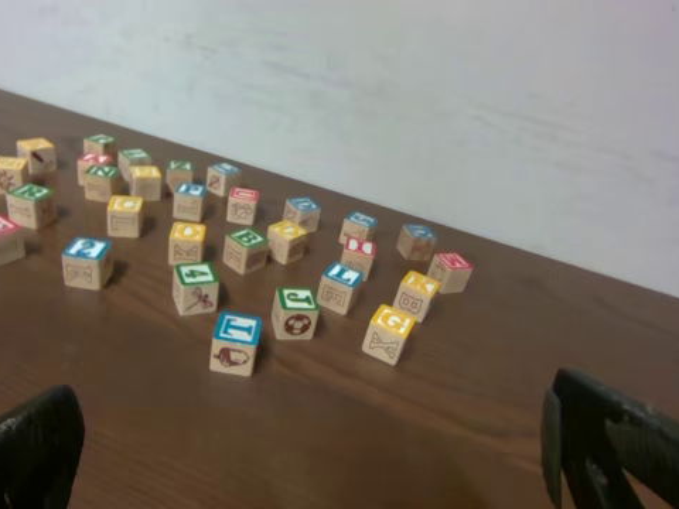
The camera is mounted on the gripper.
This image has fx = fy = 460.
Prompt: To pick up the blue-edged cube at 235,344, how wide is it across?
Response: 3.1 cm

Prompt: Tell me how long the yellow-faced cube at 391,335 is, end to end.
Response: 4.3 cm

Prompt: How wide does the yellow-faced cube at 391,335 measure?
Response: 3.0 cm

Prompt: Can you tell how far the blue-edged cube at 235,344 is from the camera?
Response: 31.0 cm

